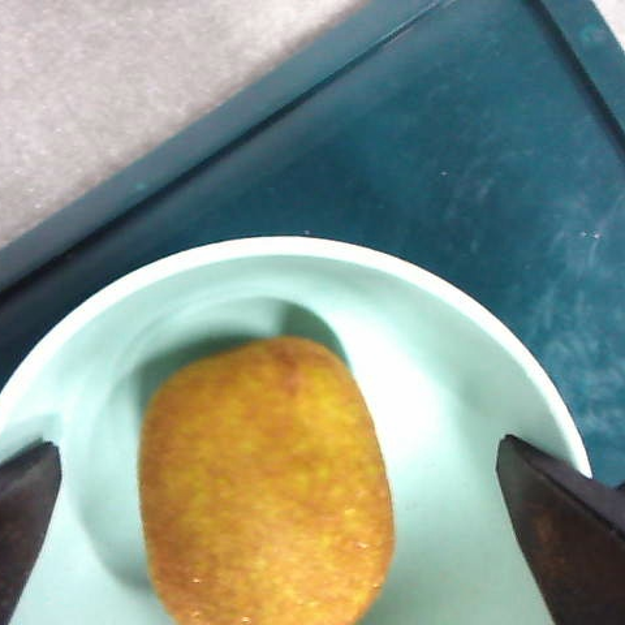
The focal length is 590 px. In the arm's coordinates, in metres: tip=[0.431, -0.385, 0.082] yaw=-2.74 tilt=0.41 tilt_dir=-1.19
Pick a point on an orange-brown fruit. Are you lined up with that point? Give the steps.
Orange-brown fruit: pixel (264, 488)
Going straight down, the gripper lands at: (286, 454)
Gap right in the picture ≈ -0.005 m
Gap up in the picture ≈ -0.007 m
Picture right, in the arm's axes = (cos(yaw), sin(yaw)) = (cos(-2.74), sin(-2.74)) = (-0.920, -0.391)
Picture up, in the arm's axes = (-sin(yaw), cos(yaw)) = (0.391, -0.920)
Move = gap right × picture right + gap up × picture up = -0.005 × (-0.920, -0.391) + (-0.007) × (0.391, -0.920) = (0.002, 0.008) m
Target = tip + move = (0.431, -0.385) + (0.002, 0.008) = (0.433, -0.377) m
Distance to move = √(0.002² + 0.008²) = 0.008 m
Lined up (within 0.02 m)? 0.008 < 0.02, so yes
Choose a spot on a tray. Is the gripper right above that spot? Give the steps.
Tray: pixel (482, 169)
Going straight down, the gripper lands at: (286, 454)
Gap right in the picture ≈ 0.057 m
Gap up in the picture ≈ 0.073 m
Picture right, in the arm's axes = (cos(yaw), sin(yaw)) = (cos(-2.74), sin(-2.74)) = (-0.920, -0.391)
Picture up, in the arm's axes = (-sin(yaw), cos(yaw)) = (0.391, -0.920)
Move = gap right × picture right + gap up × picture up = 0.057 × (-0.920, -0.391) + 0.073 × (0.391, -0.920) = (-0.024, -0.089) m
Target = tip + move = (0.431, -0.385) + (-0.024, -0.089) = (0.407, -0.474) m
Distance to move = √((-0.024)² + (-0.089)²) = 0.092 m
Lined up (within 0.02 m)? 0.092 ≥ 0.02, so no
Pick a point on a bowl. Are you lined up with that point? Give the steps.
Bowl: pixel (442, 352)
Going straight down, the gripper lands at: (286, 454)
Gap right in the picture ≈ 0.039 m
Gap up in the picture ≈ 0.020 m
Picture right, in the arm's axes = (cos(yaw), sin(yaw)) = (cos(-2.74), sin(-2.74)) = (-0.920, -0.391)
Picture up, in the arm's axes = (-sin(yaw), cos(yaw)) = (0.391, -0.920)
Move = gap right × picture right + gap up × picture up = 0.039 × (-0.920, -0.391) + 0.020 × (0.391, -0.920) = (-0.028, -0.034) m
Target = tip + move = (0.431, -0.385) + (-0.028, -0.034) = (0.403, -0.419) m
Distance to move = √((-0.028)² + (-0.034)²) = 0.044 m
Lined up (within 0.02 m)? 0.044 ≥ 0.02, so no
